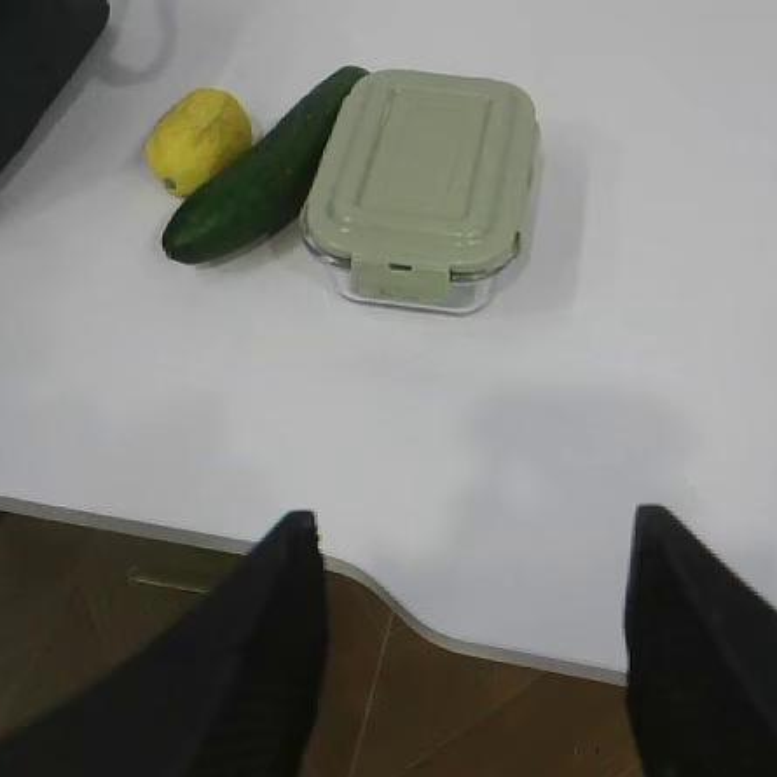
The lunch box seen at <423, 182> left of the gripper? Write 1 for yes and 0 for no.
1
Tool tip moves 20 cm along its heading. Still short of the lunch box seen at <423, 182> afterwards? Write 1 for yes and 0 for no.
1
